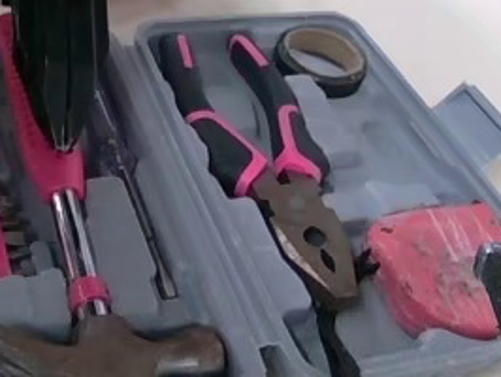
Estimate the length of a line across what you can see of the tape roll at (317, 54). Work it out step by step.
True size ≈ 4.3 cm
Endpoints: (281, 34), (362, 79)
Size in the image = √((362 - 281)² + (79 - 34)²) = 93 px
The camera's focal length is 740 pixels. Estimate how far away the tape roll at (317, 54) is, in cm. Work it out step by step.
Depth = focal length · true size / size in the image = 740 · 4.3 / 93 = 34.2 cm
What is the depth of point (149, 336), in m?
0.237
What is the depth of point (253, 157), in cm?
28.7
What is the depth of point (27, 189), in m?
0.272
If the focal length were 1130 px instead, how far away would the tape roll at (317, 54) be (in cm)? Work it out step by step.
Depth = focal length · true size / size in the image = 1130 · 4.3 / 93 = 52.2 cm
